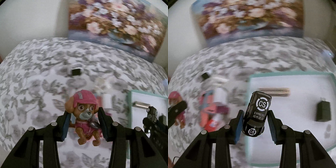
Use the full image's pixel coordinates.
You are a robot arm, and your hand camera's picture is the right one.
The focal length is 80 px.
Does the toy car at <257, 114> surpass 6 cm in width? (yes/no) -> No.
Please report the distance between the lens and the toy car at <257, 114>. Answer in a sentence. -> I'd say 10.1 cm.
